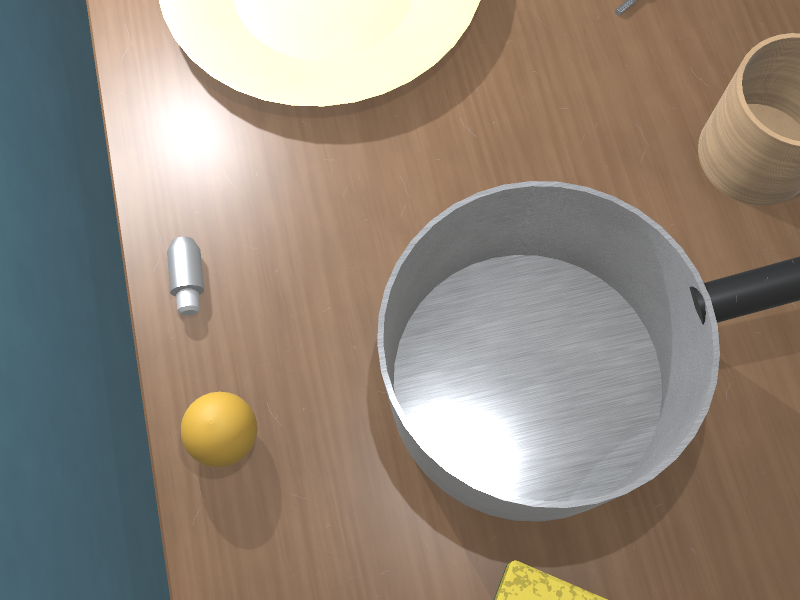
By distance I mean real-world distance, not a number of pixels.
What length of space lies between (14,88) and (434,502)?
63.9cm

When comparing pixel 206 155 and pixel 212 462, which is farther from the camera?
pixel 206 155

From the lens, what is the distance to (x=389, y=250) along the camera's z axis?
22.42 inches

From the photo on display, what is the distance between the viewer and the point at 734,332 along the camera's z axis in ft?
1.794

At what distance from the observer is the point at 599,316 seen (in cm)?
54.8

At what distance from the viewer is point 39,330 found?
80.9 cm

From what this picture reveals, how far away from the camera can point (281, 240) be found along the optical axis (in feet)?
1.881

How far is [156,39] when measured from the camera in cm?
62.5

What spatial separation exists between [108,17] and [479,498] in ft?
1.390

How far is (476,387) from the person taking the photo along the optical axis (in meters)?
0.535

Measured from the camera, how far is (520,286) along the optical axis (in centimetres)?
55.5

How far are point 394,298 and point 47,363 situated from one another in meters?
0.461

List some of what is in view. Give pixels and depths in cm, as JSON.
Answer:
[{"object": "pot", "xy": [554, 347], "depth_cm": 54.2}, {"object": "ball", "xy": [218, 429], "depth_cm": 49.2}]

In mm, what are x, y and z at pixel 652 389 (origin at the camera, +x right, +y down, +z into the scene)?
(149, 53, 532)

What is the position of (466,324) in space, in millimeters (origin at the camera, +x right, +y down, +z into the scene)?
(40, 15, 548)

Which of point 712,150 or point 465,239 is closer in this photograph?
point 465,239

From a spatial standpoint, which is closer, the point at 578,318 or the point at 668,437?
the point at 668,437

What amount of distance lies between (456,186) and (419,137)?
0.043 metres
